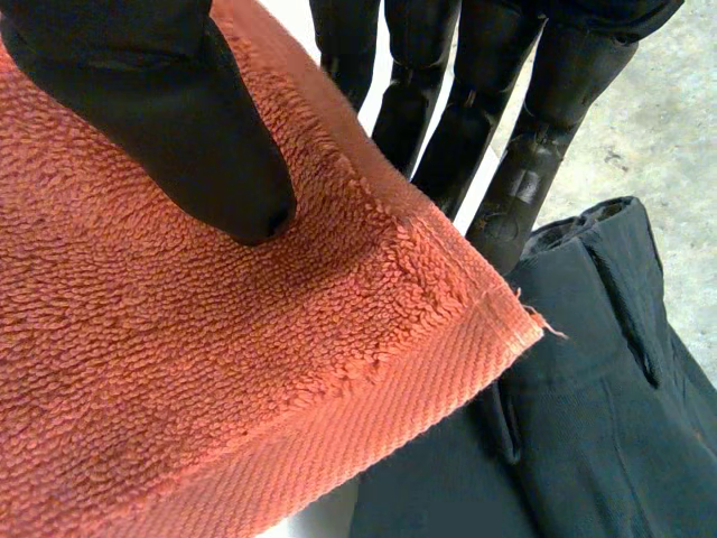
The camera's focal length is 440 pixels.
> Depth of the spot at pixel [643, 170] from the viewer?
464 millimeters.
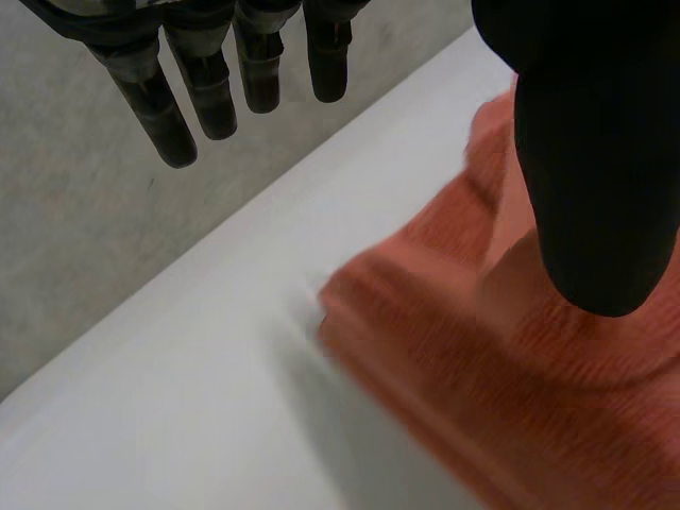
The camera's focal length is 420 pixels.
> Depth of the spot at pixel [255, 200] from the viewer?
598 millimeters.
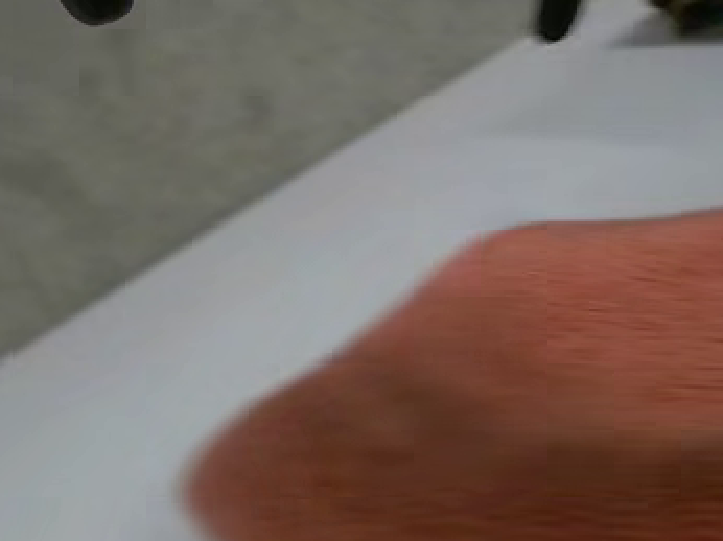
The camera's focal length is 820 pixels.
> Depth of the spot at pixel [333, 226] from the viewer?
552 millimeters.
